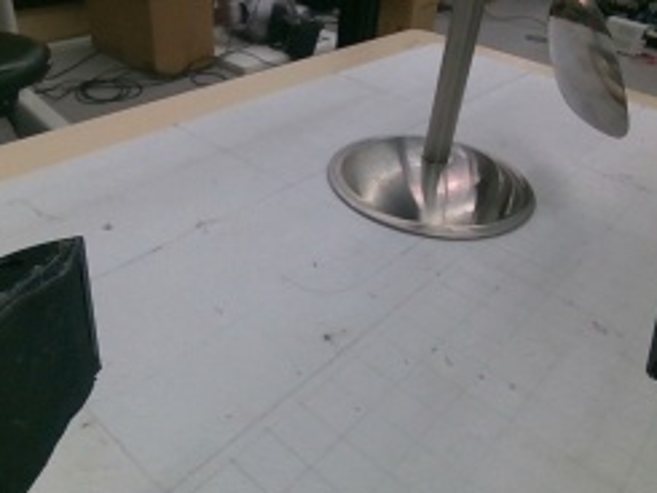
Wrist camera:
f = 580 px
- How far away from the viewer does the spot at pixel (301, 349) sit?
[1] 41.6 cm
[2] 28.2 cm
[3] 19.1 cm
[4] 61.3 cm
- 2
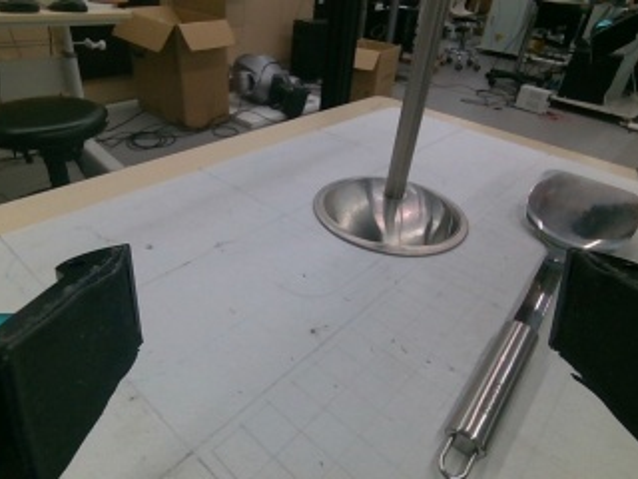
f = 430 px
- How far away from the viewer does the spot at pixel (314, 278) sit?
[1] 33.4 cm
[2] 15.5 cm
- 1
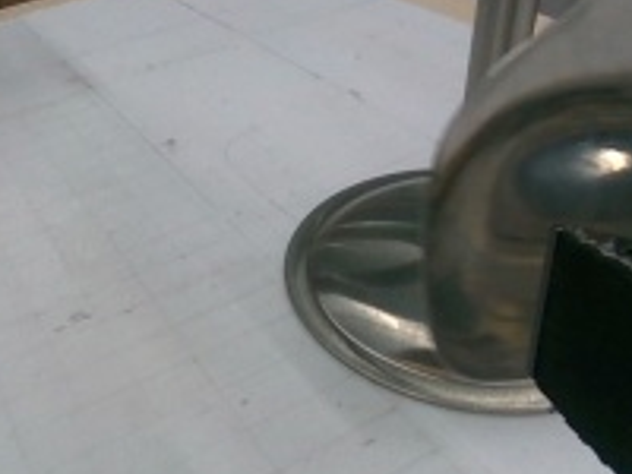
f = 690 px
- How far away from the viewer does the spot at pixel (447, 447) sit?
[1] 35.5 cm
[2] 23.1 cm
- 2
